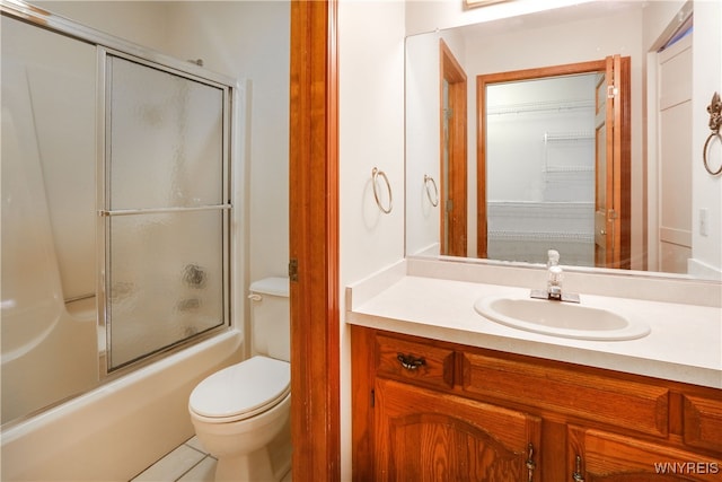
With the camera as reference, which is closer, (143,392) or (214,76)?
(143,392)

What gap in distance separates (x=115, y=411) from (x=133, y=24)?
2097 mm

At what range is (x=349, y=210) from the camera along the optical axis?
1.17 m

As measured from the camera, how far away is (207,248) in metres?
2.11

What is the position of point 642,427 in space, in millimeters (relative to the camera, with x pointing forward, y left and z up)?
(866, -650, -430)

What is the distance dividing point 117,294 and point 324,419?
1.24 metres

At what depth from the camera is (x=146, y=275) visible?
6.15ft

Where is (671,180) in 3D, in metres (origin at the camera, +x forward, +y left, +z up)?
(1.30, -1.08, 0.21)

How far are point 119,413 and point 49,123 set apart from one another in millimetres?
1442

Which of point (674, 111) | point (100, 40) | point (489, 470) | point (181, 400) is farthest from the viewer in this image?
point (181, 400)

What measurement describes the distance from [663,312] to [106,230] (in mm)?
2154

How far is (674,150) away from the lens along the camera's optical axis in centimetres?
129

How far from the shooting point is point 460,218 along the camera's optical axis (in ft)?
5.37

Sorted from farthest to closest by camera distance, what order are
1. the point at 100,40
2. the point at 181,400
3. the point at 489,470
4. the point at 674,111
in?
the point at 181,400 → the point at 100,40 → the point at 674,111 → the point at 489,470

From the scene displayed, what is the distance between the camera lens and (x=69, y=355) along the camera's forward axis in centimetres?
184

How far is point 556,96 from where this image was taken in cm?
143

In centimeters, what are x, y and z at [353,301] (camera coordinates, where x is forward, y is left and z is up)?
(117, 2, -19)

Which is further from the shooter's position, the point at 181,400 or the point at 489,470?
the point at 181,400

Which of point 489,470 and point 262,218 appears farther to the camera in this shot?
point 262,218

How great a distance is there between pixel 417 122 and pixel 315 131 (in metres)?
0.74

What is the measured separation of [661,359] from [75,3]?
2801 mm

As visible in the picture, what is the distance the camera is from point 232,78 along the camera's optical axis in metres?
2.12

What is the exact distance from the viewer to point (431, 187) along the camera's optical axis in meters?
1.68
